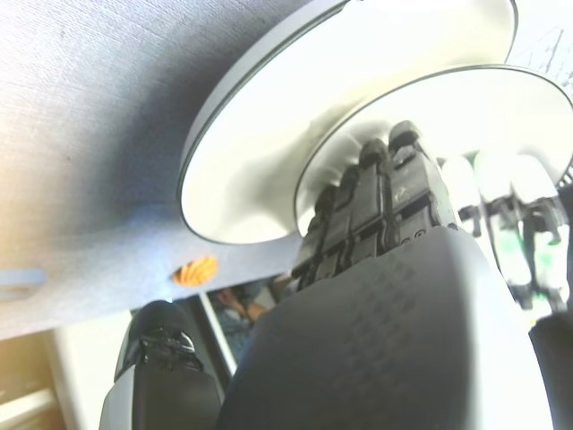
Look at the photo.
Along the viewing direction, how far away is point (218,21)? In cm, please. 10
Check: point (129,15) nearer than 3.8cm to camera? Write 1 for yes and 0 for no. 0
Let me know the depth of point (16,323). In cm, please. 20
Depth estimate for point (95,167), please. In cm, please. 12
